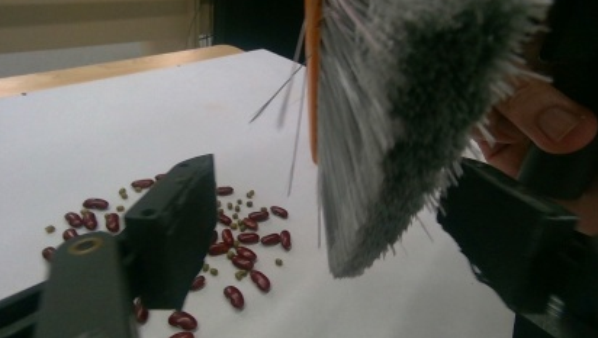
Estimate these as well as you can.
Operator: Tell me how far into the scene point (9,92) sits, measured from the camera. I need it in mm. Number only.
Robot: 371
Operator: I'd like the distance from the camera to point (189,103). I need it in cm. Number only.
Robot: 39.6
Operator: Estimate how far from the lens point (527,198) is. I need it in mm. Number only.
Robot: 70
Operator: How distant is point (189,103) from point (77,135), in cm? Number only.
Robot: 13.1
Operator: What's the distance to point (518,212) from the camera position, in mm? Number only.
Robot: 70
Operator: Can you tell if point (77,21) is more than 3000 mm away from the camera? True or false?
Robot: False.
